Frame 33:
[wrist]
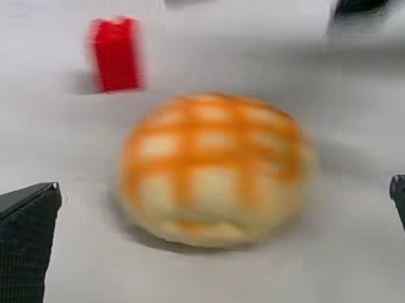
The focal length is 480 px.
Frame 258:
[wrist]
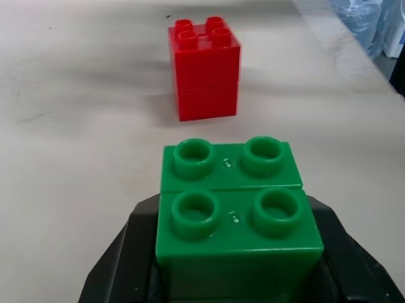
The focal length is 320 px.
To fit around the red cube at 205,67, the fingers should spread 3.1 cm.
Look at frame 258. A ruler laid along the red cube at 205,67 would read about 4.6 cm.
